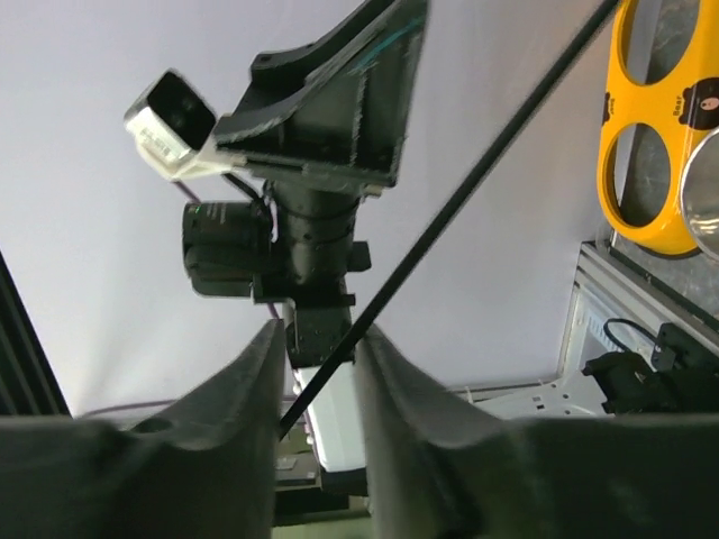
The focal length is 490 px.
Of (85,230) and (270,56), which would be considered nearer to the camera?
(270,56)

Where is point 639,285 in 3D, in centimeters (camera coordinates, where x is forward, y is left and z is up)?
(69.8, -38.9, -2.3)

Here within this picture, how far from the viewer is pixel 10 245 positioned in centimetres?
71.4

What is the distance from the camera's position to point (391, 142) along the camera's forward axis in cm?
24.7

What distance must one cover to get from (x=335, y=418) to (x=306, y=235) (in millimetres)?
224

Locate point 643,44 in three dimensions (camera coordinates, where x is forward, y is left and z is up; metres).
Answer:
(0.632, -0.358, 0.285)

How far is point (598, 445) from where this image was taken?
0.034m

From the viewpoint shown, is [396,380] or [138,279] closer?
[396,380]

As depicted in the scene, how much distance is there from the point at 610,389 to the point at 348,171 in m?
0.437

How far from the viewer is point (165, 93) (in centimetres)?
27.8

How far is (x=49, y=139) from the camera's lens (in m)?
0.650

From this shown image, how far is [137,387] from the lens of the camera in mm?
866

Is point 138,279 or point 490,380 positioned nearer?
point 138,279

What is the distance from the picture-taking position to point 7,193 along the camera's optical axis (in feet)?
2.220

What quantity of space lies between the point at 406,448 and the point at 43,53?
2.456 ft

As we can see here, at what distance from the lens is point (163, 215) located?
719mm

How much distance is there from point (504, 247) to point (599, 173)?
0.602 feet

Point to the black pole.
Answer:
[460, 191]
